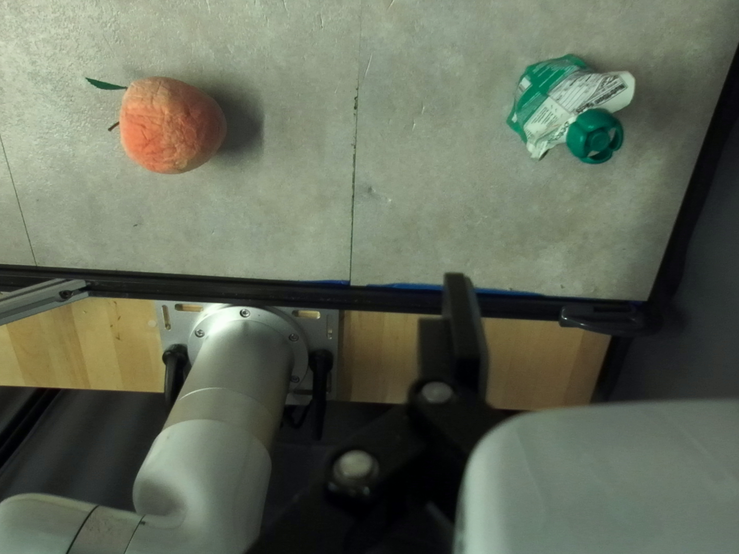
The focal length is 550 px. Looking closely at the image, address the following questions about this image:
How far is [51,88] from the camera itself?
1.534 feet

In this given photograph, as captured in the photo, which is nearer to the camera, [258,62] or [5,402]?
[258,62]

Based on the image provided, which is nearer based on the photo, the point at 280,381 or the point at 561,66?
the point at 561,66

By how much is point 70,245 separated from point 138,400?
1.889 feet

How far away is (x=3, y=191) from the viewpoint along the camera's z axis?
0.515 meters

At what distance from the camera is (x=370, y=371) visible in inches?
24.06

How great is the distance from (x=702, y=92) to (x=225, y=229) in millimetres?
438

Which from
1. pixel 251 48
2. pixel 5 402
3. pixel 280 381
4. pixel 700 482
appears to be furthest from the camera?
pixel 5 402

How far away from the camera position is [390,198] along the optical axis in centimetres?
50.7

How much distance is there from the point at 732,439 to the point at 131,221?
0.534m

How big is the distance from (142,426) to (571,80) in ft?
2.917

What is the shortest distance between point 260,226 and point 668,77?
1.242 feet

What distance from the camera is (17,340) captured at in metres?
0.601

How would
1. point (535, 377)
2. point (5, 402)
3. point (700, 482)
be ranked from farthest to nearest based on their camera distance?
1. point (5, 402)
2. point (535, 377)
3. point (700, 482)

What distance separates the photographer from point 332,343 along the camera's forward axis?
588 mm

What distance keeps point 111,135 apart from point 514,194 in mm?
361

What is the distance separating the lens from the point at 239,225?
0.525 metres

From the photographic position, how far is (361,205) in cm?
51.1

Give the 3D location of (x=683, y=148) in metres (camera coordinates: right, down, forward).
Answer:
(0.277, -0.114, 0.474)

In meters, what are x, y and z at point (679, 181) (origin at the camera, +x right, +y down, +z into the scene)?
(0.282, -0.087, 0.489)

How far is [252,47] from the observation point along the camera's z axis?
445 millimetres

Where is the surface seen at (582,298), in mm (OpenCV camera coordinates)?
(217, 22, 553)
